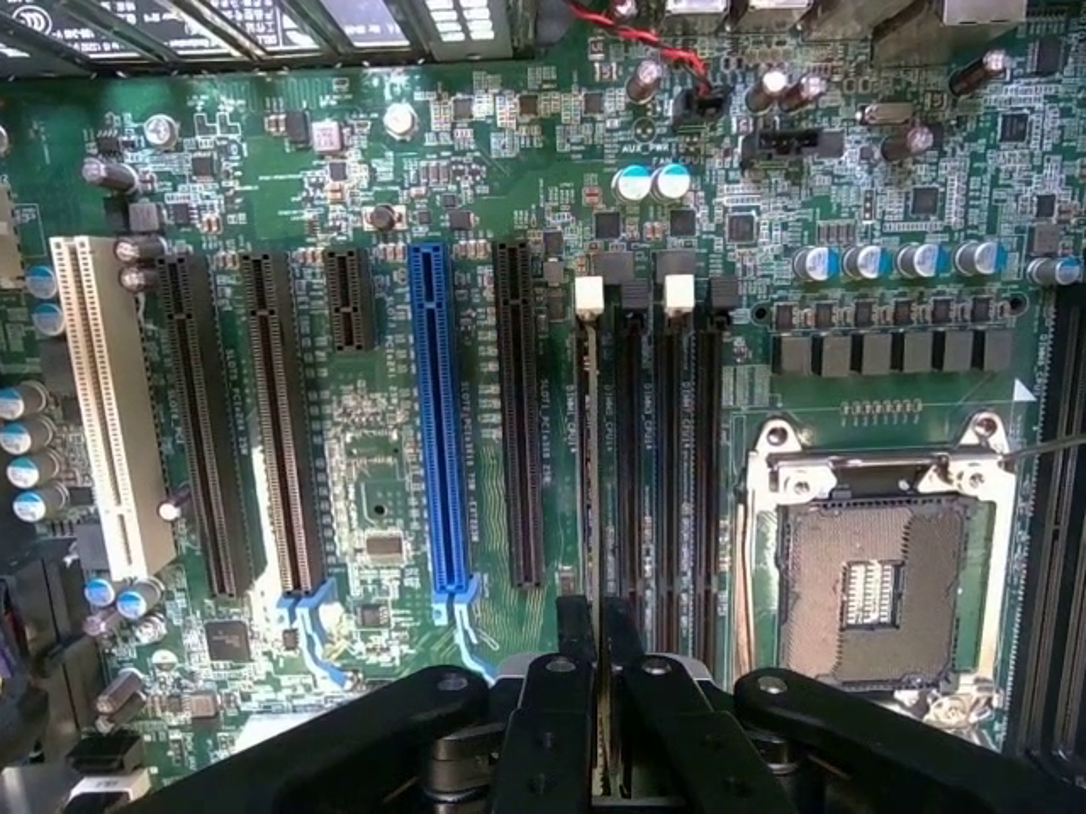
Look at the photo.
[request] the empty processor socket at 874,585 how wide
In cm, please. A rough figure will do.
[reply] 5 cm
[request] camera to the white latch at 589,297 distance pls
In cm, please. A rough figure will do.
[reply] 15 cm
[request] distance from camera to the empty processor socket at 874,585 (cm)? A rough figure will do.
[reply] 19 cm
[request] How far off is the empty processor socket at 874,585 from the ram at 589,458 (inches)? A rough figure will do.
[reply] 4 in
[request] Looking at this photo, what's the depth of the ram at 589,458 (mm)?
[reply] 176 mm
